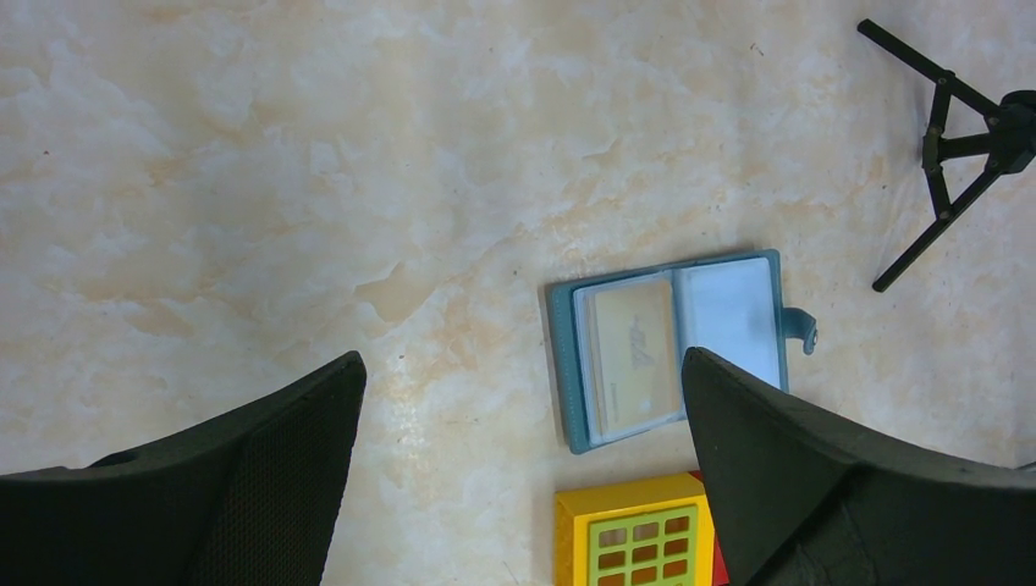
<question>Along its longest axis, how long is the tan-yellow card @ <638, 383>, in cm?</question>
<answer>That's around 8.6 centimetres.</answer>
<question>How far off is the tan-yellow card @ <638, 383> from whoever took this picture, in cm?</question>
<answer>Estimated at 32.4 centimetres.</answer>
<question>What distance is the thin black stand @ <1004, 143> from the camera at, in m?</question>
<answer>Somewhere near 0.332 metres.</answer>
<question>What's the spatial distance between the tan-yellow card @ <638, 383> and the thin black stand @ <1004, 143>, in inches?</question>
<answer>Estimated: 11.0 inches.</answer>
